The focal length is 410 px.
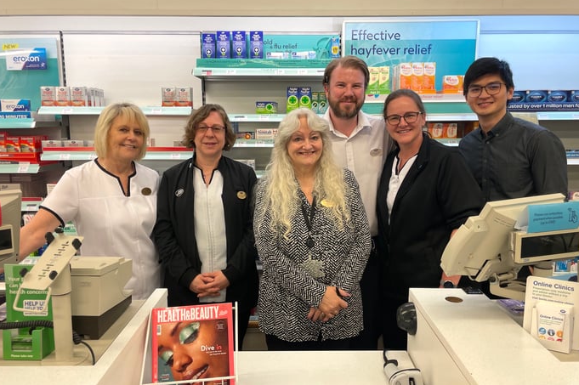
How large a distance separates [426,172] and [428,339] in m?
1.02

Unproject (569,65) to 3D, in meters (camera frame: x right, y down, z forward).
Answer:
(2.64, -1.20, 3.78)

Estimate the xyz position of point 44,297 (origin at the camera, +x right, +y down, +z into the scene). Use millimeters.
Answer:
(-706, 304, 1186)

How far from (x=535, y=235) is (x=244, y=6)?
9.06ft

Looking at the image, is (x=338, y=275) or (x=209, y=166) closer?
(x=338, y=275)

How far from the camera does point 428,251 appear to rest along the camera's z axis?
2181 millimetres

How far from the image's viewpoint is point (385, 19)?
3.51 meters

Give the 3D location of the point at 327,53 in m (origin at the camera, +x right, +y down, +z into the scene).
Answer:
(0.33, -1.21, 3.50)

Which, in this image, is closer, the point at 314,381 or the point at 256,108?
the point at 314,381

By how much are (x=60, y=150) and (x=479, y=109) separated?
10.3 ft

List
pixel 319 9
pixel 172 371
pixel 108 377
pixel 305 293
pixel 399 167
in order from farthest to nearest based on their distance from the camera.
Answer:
pixel 319 9 > pixel 399 167 > pixel 305 293 > pixel 172 371 > pixel 108 377

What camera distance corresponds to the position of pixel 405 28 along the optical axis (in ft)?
11.5

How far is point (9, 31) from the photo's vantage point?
148 inches

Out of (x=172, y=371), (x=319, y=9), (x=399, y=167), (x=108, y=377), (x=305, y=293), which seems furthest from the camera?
(x=319, y=9)

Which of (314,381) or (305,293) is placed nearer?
(314,381)

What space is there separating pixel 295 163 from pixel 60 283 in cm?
123

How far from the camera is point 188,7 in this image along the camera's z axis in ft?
10.5

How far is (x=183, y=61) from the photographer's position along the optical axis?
3.78 metres

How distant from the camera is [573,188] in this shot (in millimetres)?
3903

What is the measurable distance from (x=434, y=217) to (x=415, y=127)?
0.50 meters

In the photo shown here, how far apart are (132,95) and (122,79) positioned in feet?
0.54

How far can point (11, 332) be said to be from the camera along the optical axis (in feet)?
3.82

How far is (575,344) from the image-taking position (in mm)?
1167
